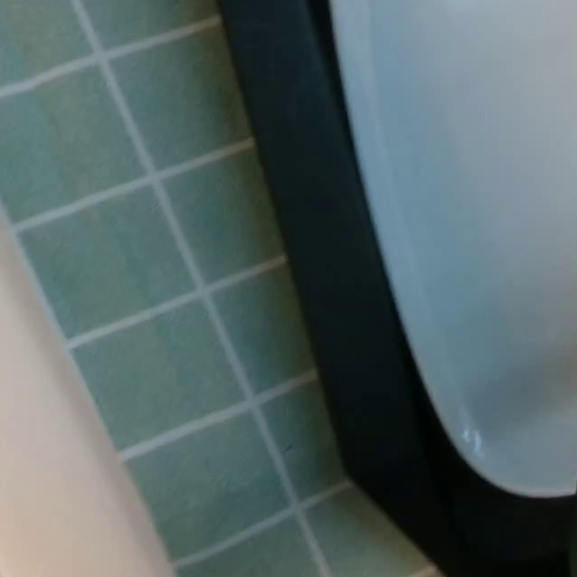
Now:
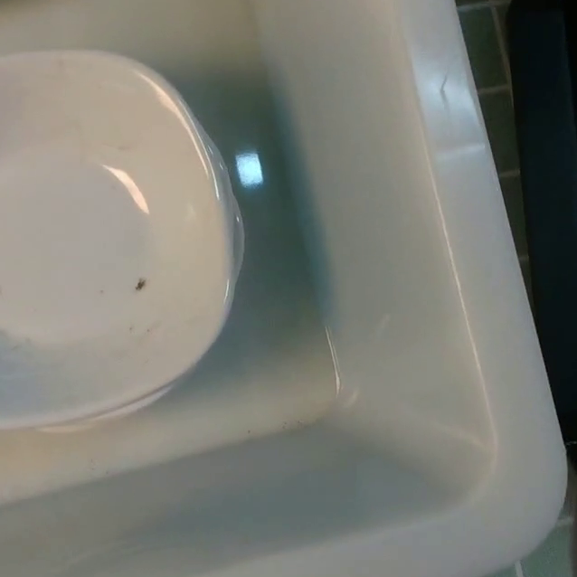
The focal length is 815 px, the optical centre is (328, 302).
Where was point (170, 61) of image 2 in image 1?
out of view
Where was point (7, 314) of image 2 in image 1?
out of view
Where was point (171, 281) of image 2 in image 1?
out of view
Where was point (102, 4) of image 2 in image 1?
out of view
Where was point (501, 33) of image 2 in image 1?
out of view
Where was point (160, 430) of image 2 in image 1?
out of view
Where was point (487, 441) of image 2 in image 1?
out of view
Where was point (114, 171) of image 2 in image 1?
out of view
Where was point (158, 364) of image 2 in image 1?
out of view
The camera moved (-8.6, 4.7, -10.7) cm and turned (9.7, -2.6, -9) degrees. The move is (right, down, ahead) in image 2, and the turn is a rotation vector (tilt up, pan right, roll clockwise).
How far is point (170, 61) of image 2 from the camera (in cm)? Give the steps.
Match in image 1: out of view, so can't triangulate
Estimated depth: about 35.3 cm
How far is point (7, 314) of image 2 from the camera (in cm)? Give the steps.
Match in image 1: out of view, so can't triangulate
Estimated depth: about 29.0 cm
